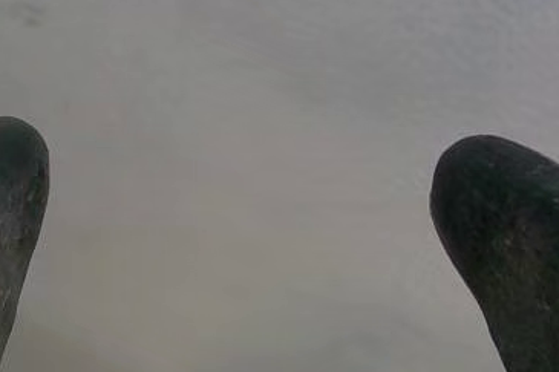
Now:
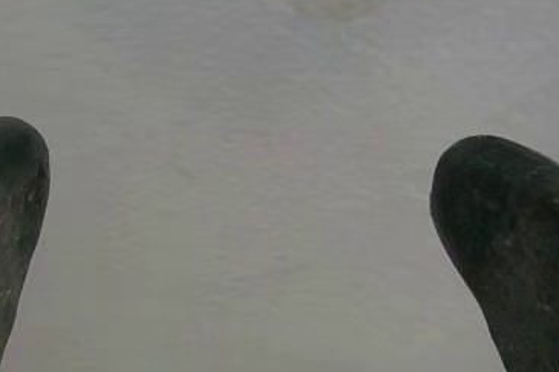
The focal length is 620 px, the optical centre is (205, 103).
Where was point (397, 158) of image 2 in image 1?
[501, 117]
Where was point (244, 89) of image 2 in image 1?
[383, 28]
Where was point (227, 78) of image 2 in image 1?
[371, 16]
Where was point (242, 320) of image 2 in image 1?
[323, 244]
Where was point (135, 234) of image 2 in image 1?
[251, 143]
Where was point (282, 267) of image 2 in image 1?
[372, 200]
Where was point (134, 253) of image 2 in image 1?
[245, 160]
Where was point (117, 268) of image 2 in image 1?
[226, 172]
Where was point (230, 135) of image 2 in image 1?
[360, 68]
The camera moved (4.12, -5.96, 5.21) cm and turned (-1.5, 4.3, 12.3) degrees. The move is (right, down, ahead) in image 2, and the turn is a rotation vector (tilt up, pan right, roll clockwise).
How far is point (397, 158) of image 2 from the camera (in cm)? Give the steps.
In image 1: (501, 117)
Lens distortion: small
Corrected for the turn = (501, 117) rotated by (1.5, -4.3, -12.3) degrees = (441, 44)
Disparity in y = 44 - 158 = -114 px
Pixels from centre = 44 - 103 = -59 px
Depth = (focal length * move down - pixels from centre * move ahead) / disparity = (620 * (-5.96) - (-59) * 5.21) / (-114) = (-3695.2 - (-307.39)) / (-114) = -3387.81 / (-114) = 29.7 cm
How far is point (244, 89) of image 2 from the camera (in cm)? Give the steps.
In image 1: (383, 28)
Lens distortion: small
Corrected for the turn = (383, 28) rotated by (1.5, -4.3, -12.3) degrees = (313, -18)
Disparity in y = -18 - 89 = -107 px
Pixels from centre = -18 - 103 = -121 px
Depth = (focal length * move down - pixels from centre * move ahead) / disparity = (620 * (-5.96) - (-121) * 5.21) / (-107) = (-3695.2 - (-630.41)) / (-107) = -3064.79 / (-107) = 28.6 cm
